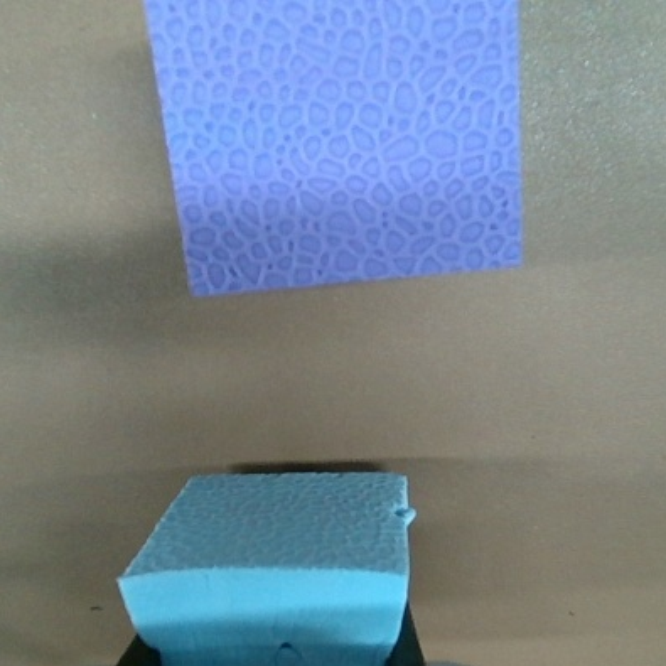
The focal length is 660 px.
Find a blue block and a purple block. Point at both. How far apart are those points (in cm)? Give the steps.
Blue block: at (270, 633), depth ≈ 13.1 cm
Purple block: at (336, 139), depth ≈ 10.2 cm
Difference across the image ≈ 8.9 cm
Depth difference = 13.1 - 10.2 = 2.9 cm
Total distance = sqrt(difference across the image^2 + depth difference^2) = sqrt(8.9^2 + 2.9^2) = 9.4 cm
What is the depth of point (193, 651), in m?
0.13
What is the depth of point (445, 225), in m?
0.11
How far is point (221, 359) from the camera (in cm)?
17.6
